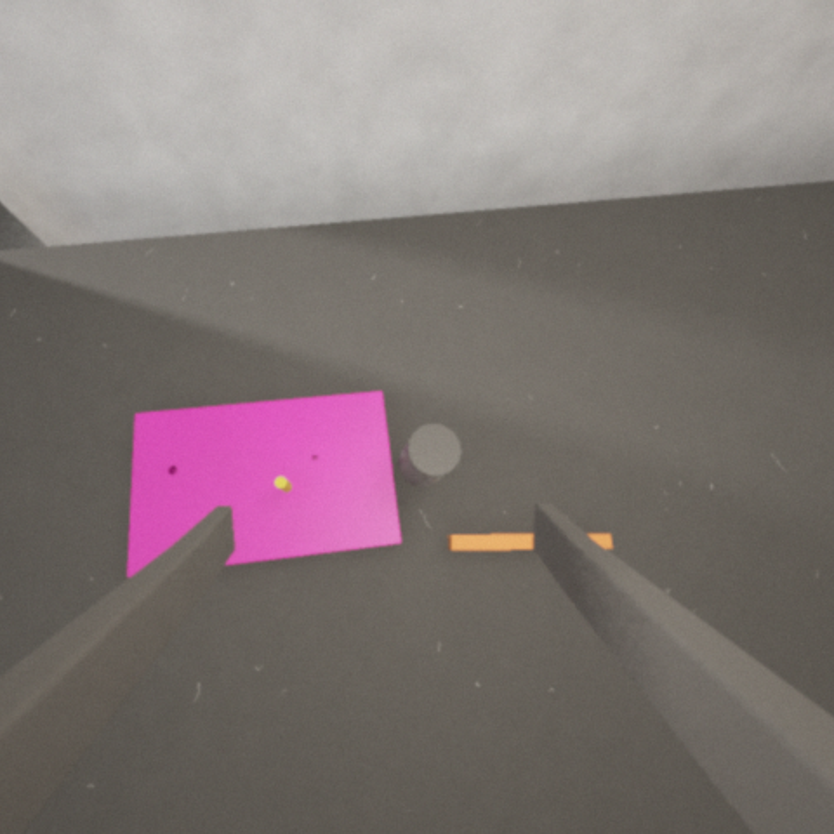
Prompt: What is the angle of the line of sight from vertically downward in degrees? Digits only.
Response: 19

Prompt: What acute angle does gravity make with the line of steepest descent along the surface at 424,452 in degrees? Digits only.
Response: 90

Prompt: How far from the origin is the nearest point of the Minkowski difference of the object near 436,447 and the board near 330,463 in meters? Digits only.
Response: 0.007

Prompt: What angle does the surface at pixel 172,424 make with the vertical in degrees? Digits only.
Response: 90

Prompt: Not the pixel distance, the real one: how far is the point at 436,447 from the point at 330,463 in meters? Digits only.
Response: 0.092

